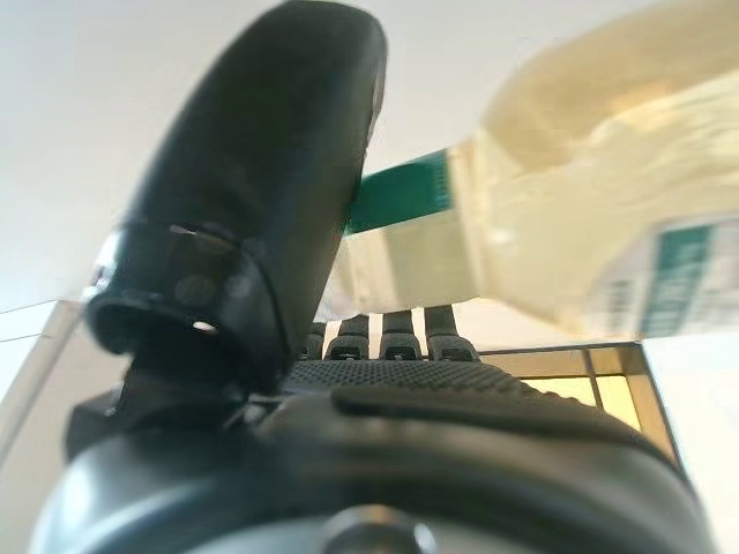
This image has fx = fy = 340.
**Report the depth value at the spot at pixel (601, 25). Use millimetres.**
That's 185 mm.

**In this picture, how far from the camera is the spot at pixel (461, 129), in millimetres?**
Depth: 245 mm.

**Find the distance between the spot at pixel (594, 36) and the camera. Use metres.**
The depth is 0.188 m.

